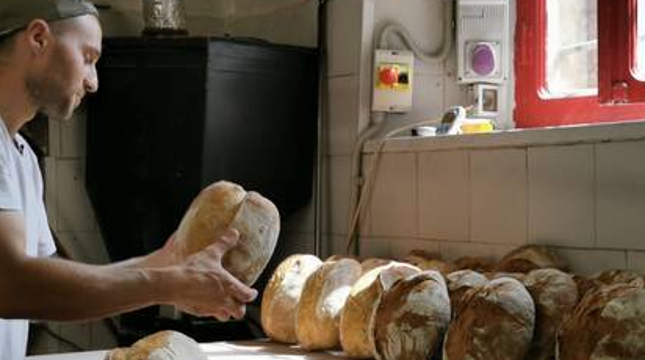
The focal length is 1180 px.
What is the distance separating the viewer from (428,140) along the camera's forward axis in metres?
3.48

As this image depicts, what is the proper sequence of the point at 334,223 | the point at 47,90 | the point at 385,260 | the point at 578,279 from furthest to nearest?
the point at 334,223 → the point at 385,260 → the point at 578,279 → the point at 47,90

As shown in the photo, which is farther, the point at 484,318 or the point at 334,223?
the point at 334,223

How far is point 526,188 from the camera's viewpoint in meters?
3.12

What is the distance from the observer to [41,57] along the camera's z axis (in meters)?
2.24

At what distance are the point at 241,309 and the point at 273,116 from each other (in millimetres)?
1619

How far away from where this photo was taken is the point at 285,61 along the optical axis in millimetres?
3888

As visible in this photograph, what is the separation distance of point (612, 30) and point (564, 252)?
0.63m

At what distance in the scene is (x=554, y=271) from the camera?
265 cm

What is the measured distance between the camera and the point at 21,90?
2.24 meters

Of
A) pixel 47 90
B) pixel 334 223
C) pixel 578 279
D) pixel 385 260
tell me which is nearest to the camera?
pixel 47 90

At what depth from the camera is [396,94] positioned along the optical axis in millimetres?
3729

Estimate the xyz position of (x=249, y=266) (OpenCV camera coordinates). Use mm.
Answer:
(-155, 185, 2516)

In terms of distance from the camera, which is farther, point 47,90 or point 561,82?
point 561,82

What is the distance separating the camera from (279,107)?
3888 millimetres

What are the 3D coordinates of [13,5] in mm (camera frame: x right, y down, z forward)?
(-578, -326, 2239)

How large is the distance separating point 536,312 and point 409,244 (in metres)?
1.06

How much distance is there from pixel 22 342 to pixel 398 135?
1761mm

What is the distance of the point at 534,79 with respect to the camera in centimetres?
351

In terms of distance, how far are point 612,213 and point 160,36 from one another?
1676mm

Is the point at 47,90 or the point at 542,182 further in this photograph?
the point at 542,182

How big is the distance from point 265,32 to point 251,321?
3.52 feet

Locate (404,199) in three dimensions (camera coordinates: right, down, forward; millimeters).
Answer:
(251, 60, 3595)
